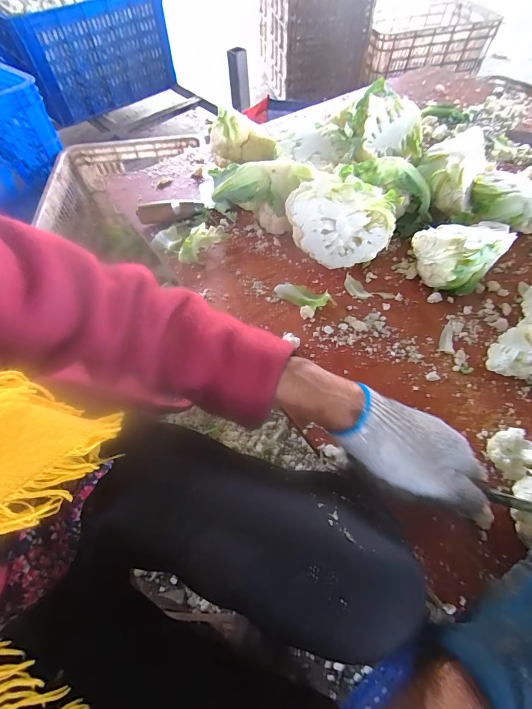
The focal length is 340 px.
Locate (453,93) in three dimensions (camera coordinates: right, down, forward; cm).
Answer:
(42.1, -58.7, 75.4)

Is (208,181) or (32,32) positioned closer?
(208,181)

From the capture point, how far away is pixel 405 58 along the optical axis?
128.3 cm

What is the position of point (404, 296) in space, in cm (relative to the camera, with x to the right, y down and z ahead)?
(17.6, -7.3, 42.5)

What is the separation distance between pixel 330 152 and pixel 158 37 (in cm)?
106.3

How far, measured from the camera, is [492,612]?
0.212 metres

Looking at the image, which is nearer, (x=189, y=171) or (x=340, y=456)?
(x=340, y=456)

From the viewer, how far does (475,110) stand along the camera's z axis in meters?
0.664

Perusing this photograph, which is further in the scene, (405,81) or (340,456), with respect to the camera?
(405,81)

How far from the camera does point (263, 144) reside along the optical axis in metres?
0.500

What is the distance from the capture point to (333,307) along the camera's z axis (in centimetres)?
41.7

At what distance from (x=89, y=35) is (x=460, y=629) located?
1554mm

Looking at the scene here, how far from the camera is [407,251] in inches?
18.33

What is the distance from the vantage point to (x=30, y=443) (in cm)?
14.7

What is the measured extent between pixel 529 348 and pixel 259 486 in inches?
12.09

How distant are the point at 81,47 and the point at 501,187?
1.281 m

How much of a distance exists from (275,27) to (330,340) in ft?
4.888

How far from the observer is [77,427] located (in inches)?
6.86

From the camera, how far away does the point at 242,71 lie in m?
1.057

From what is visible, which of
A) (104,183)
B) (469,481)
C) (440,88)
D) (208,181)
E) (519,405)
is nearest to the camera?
(469,481)

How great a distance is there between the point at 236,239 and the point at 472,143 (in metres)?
0.330

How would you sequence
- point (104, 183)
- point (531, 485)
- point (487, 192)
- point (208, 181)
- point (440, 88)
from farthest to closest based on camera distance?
point (104, 183) > point (440, 88) > point (208, 181) > point (487, 192) > point (531, 485)

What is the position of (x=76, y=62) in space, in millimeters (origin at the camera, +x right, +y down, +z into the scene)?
(-591, -909, 1043)
